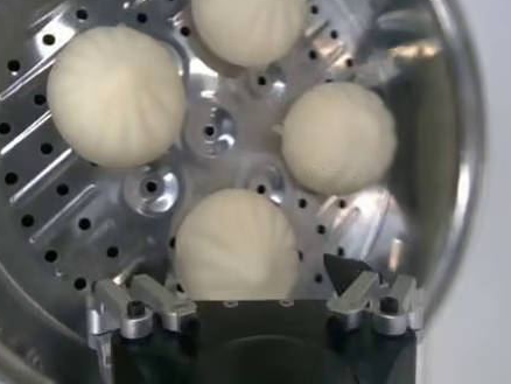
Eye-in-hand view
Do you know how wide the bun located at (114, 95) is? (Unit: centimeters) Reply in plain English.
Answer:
The width of the bun located at (114, 95) is 6.7 centimeters.
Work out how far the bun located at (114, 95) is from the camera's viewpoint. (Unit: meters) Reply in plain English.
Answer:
The bun located at (114, 95) has a depth from the camera of 0.183 meters.
